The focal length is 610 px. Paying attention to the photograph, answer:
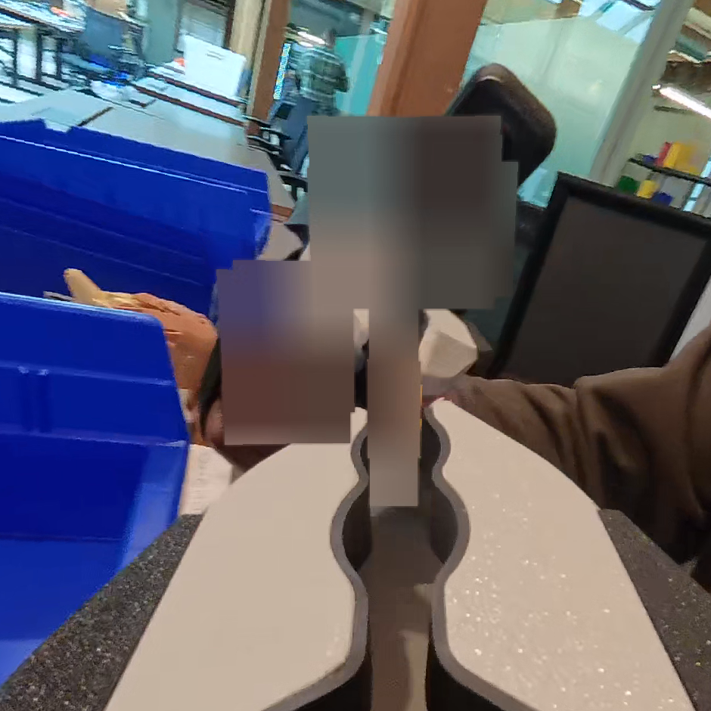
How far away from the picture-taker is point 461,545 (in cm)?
8.4

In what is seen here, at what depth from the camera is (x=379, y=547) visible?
39.6cm

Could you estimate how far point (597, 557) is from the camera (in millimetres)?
80

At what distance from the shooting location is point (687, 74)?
16.988 feet

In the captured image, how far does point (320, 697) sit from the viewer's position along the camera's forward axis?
0.207ft

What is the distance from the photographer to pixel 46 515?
0.864 ft

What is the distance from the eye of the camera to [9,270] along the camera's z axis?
711 millimetres

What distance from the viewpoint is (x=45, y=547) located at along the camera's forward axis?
0.855ft

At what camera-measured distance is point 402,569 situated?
0.379 m
